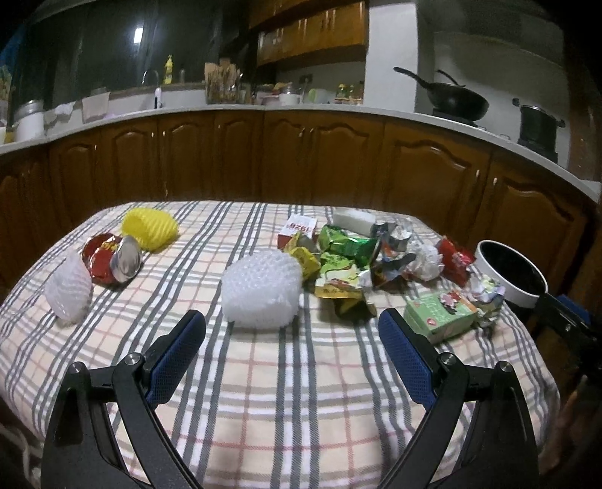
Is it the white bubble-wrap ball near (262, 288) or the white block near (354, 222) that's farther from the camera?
white block
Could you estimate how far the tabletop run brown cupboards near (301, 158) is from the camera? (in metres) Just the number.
1.260
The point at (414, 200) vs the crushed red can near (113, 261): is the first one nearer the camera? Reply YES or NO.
NO.
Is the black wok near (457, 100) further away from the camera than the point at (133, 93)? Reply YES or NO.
NO.
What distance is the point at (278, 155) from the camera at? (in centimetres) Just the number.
140.6
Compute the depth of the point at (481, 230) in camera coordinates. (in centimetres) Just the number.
62.2
